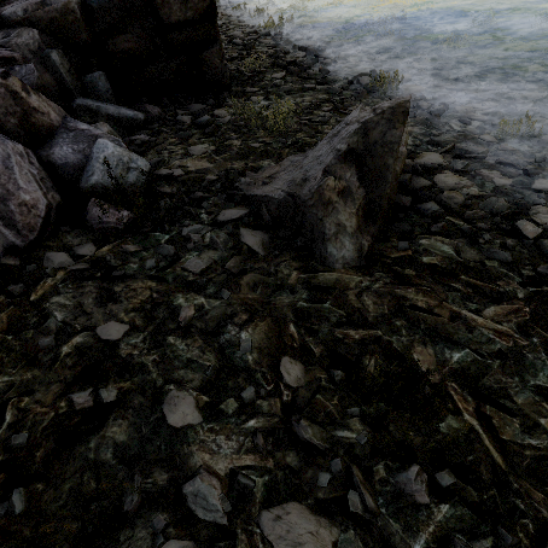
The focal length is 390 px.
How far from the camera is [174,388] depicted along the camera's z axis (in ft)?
4.51

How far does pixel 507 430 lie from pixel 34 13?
4.60 meters

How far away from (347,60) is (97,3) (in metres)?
3.23

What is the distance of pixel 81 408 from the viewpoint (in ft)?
4.20

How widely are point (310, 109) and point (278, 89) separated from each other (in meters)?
0.69

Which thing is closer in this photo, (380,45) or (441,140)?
(441,140)

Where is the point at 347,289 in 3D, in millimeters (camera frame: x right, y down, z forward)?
(330, 74, 1847)

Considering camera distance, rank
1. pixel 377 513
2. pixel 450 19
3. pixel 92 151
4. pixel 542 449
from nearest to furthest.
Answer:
pixel 377 513, pixel 542 449, pixel 92 151, pixel 450 19

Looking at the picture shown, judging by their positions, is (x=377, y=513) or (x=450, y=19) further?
(x=450, y=19)

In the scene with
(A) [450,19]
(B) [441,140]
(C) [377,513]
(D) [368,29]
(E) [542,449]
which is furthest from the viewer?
(A) [450,19]

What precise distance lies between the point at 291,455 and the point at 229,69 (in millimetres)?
5077

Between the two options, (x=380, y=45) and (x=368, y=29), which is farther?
(x=368, y=29)

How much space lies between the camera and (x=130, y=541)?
99 cm

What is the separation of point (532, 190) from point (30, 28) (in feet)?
13.8

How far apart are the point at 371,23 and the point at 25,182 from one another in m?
7.24

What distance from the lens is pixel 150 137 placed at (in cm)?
321

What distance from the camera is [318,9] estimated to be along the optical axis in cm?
907

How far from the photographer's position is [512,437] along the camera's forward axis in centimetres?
132

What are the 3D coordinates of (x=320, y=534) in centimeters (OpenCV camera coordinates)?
(12, 71, 104)

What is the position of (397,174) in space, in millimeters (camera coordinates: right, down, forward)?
(706, -577, 2359)

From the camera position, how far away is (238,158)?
297 centimetres

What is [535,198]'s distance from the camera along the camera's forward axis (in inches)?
102

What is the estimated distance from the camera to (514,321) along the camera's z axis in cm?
173
